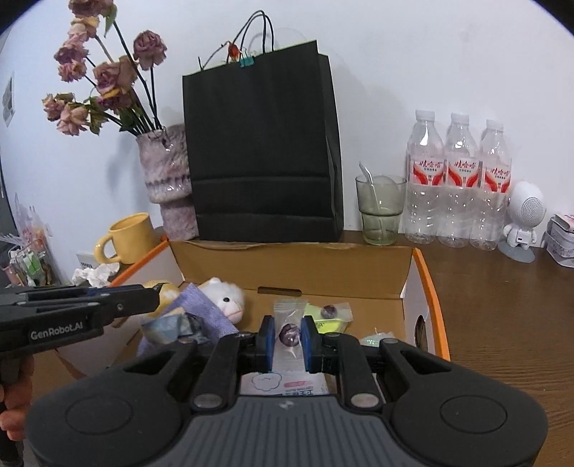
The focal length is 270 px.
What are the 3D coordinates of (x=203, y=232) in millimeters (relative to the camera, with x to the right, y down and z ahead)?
(-158, -49, 486)

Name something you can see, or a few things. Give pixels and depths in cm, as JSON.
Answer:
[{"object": "open cardboard box", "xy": [423, 287], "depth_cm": 21.9}, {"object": "plush lamb", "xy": [224, 298], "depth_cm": 26.9}]

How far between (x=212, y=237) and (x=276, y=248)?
214 mm

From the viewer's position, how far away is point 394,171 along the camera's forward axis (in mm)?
435

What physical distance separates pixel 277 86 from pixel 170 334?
0.344m

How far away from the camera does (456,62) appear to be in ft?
0.943

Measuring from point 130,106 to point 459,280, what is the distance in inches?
24.08

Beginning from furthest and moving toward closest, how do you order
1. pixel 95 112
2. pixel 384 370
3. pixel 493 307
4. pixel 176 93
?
pixel 176 93
pixel 95 112
pixel 493 307
pixel 384 370

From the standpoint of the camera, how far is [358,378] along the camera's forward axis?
0.066 meters

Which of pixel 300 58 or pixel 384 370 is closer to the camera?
pixel 384 370

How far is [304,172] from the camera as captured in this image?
1.218ft

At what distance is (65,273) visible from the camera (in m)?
1.214

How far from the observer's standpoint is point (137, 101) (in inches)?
14.63

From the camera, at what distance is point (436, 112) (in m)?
0.351

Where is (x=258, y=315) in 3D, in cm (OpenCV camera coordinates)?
(-3.4, 6.6, 30.8)

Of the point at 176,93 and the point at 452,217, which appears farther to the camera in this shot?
the point at 176,93

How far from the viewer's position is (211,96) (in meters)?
0.368

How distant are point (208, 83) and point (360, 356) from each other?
453 mm
